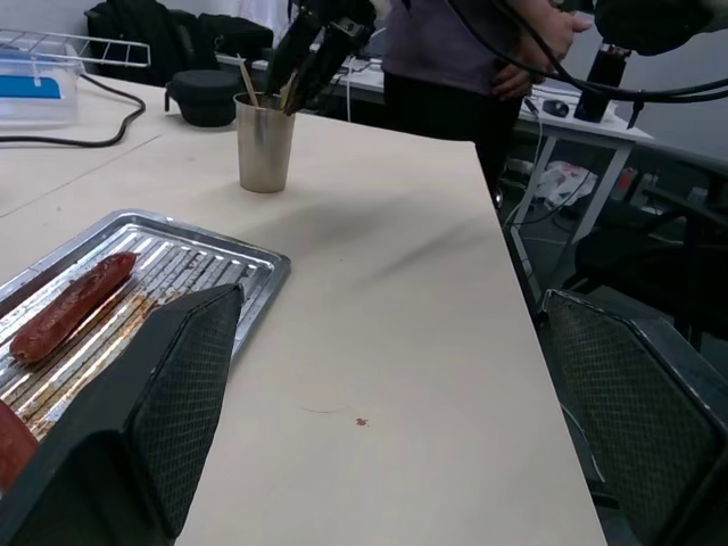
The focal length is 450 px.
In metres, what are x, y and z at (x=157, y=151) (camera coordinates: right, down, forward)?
(-0.229, -0.140, 0.500)

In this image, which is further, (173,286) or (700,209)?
(700,209)

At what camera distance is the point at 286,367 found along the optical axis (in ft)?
0.832

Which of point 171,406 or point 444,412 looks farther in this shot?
point 444,412

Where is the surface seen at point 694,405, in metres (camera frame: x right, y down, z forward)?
(0.046, 0.018, 0.060)

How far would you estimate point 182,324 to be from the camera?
0.237 ft

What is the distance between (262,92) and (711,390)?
0.446m

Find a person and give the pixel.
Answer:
(455,44)

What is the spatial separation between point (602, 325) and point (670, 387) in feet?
0.056

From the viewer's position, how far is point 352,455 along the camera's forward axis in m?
0.212

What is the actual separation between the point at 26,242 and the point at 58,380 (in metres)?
0.145

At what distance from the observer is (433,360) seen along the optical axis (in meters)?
0.280

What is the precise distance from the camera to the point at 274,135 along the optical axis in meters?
0.421

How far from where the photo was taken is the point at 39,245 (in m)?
0.310

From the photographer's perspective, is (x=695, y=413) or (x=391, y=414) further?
(x=391, y=414)

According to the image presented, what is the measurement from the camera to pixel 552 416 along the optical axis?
0.842ft

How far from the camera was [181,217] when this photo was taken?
0.379 meters

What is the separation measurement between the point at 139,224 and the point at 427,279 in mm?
230
